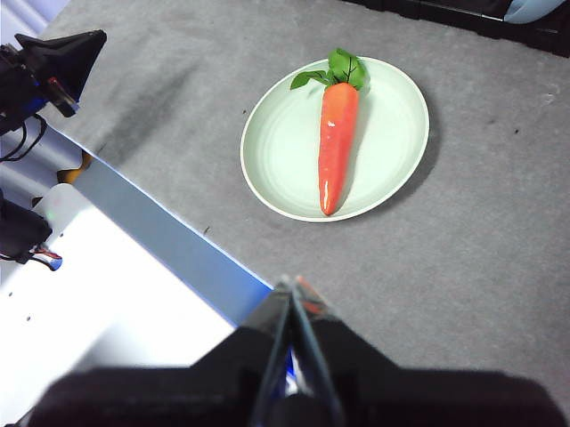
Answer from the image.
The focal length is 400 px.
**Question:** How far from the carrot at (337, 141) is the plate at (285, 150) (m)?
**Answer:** The distance is about 0.077 m.

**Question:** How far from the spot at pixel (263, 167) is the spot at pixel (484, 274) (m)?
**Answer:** The distance is about 0.247 m.

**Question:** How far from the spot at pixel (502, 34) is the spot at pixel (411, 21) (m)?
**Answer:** The distance is about 0.104 m.

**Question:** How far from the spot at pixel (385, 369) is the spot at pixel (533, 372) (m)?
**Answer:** The distance is about 0.313 m.

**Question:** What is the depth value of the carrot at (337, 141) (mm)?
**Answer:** Maybe 398 mm.

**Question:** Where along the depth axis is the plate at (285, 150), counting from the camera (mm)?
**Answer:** Around 455 mm.

